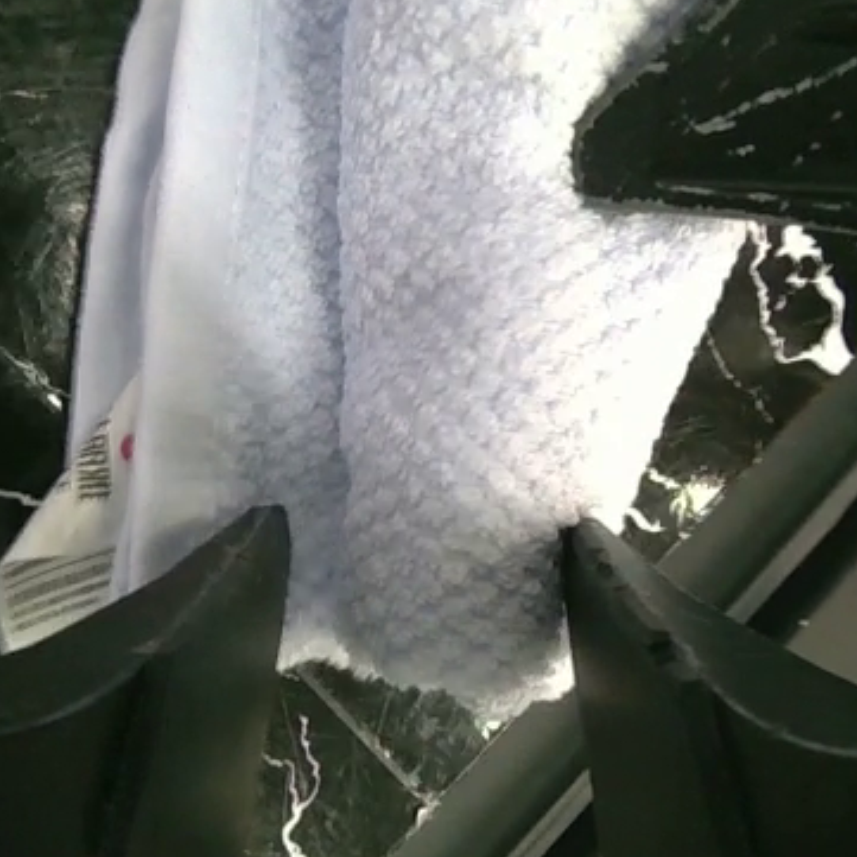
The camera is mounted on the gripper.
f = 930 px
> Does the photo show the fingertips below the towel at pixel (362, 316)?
yes
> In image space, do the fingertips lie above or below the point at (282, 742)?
above
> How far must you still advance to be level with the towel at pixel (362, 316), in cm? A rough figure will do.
2 centimetres
